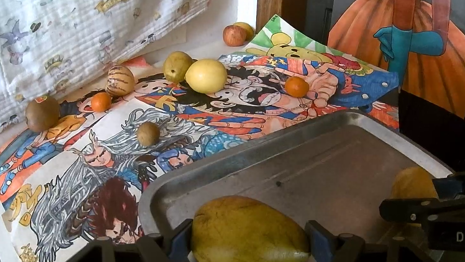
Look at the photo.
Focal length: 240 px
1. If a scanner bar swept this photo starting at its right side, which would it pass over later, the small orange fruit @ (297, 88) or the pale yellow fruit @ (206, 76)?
the pale yellow fruit
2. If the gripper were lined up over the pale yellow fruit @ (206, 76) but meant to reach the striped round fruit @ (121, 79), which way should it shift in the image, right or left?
left
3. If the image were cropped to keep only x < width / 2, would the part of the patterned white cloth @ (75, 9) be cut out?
no
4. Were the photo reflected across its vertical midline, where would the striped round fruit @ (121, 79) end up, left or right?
right
